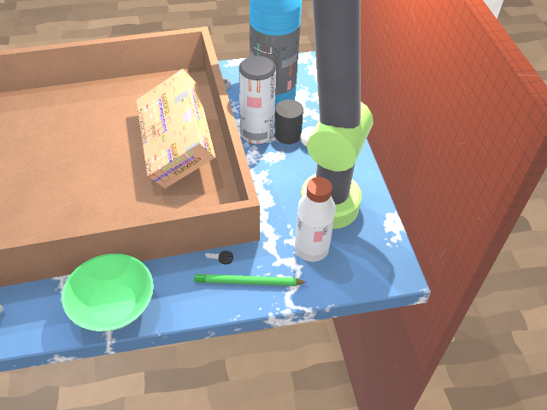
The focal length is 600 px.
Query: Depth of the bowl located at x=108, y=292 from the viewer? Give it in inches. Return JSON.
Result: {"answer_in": 29.7}
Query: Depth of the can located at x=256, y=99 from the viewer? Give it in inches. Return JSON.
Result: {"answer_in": 33.9}
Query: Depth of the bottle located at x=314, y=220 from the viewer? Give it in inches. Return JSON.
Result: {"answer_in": 28.7}
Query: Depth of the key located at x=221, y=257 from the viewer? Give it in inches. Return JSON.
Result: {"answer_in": 31.2}
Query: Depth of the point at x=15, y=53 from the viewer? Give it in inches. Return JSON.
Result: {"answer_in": 37.3}
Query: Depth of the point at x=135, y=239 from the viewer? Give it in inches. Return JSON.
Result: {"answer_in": 29.6}
